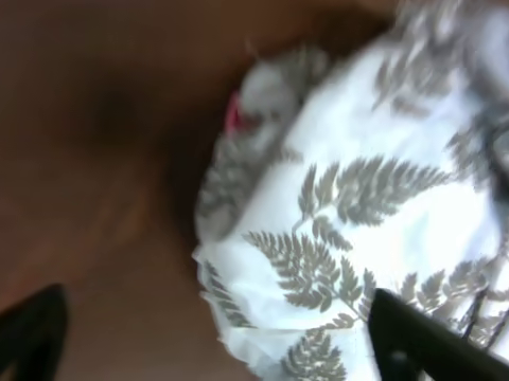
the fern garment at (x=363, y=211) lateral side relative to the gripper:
Right.
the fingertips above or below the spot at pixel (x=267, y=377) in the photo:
Above.
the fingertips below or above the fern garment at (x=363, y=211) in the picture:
Below.
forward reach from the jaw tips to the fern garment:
11.2 cm.
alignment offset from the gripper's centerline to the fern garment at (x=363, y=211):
8.7 cm to the right, 2.7 cm down.
